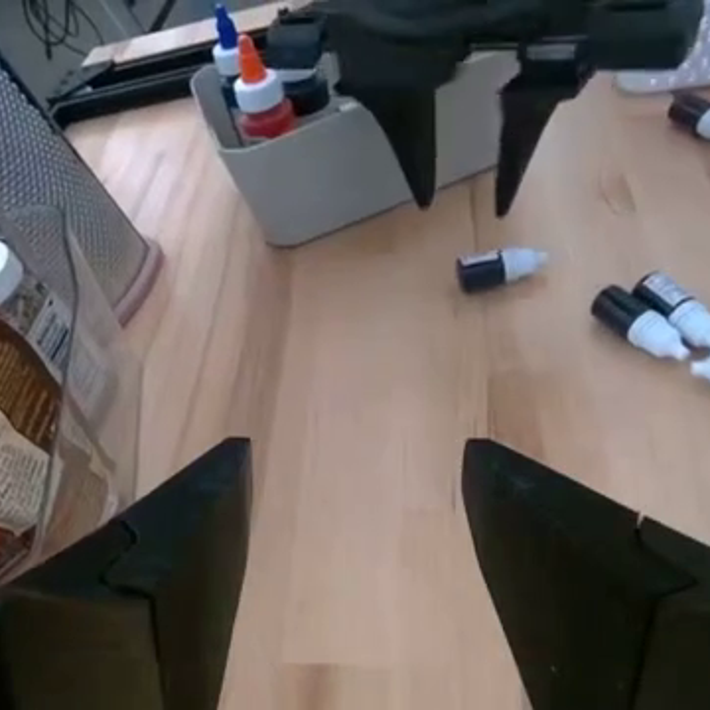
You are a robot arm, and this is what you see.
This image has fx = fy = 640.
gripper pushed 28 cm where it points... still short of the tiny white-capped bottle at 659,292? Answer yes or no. no
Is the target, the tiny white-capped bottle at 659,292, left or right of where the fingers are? right
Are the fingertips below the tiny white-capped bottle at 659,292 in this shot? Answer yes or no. yes
